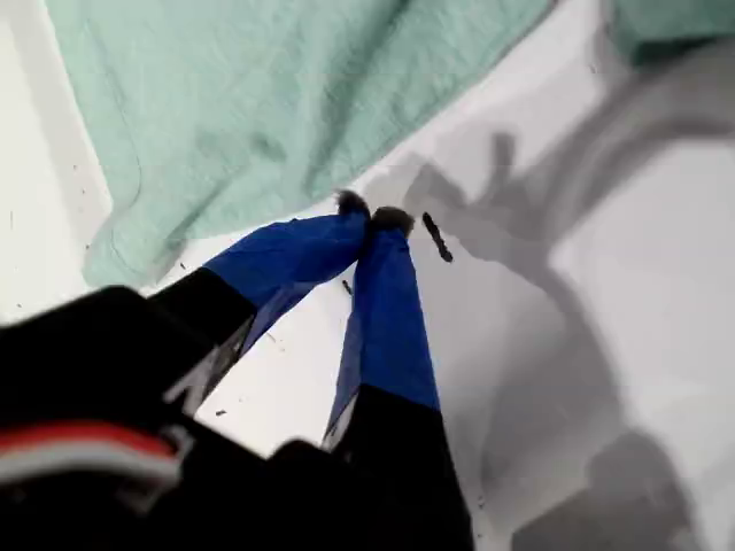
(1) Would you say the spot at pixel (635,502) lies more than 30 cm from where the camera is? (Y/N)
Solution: N
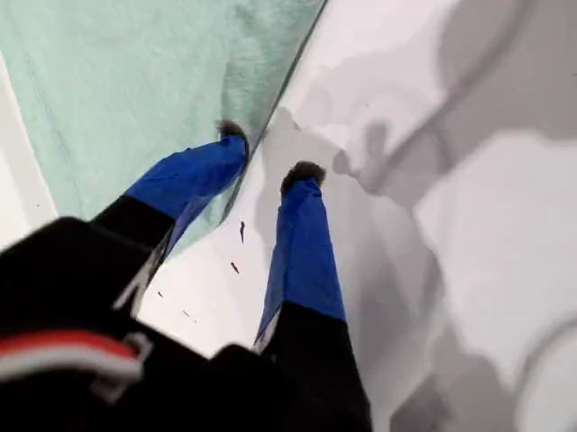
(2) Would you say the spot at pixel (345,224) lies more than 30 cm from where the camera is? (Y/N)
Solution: N
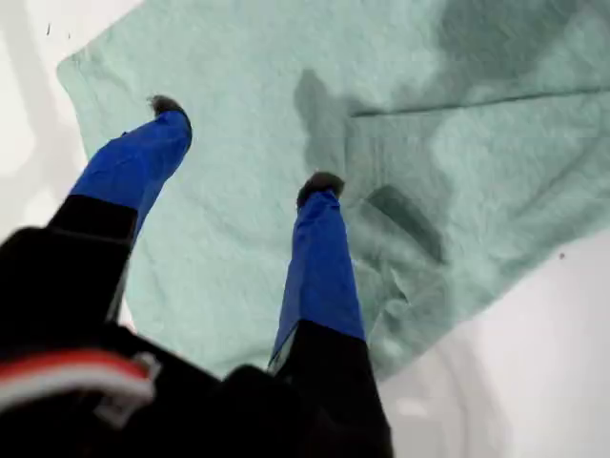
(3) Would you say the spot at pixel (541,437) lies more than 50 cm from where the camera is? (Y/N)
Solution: N
